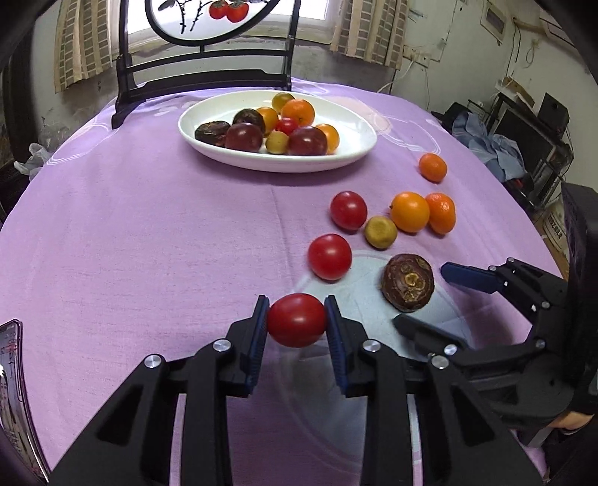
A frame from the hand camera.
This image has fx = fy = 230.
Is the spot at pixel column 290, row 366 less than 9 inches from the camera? Yes
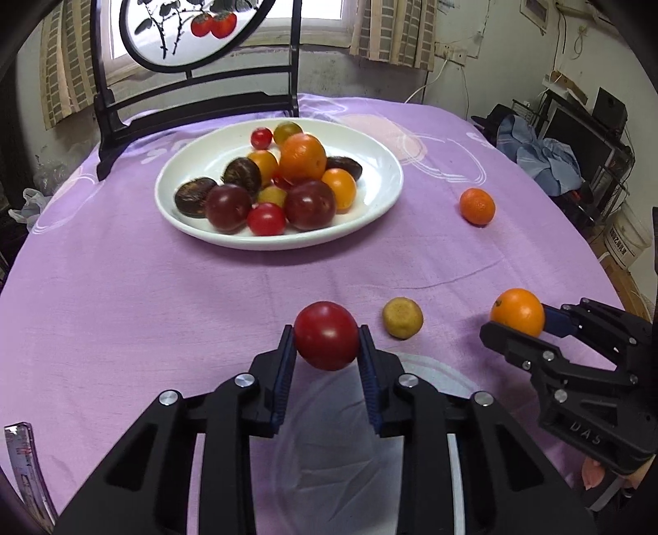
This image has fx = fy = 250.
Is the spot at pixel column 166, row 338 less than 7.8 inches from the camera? Yes
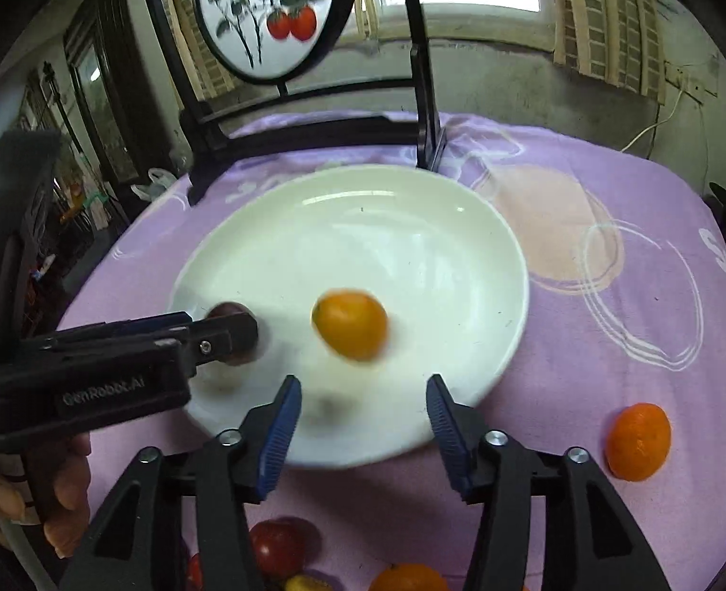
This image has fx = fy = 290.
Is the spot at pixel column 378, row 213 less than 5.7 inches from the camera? No
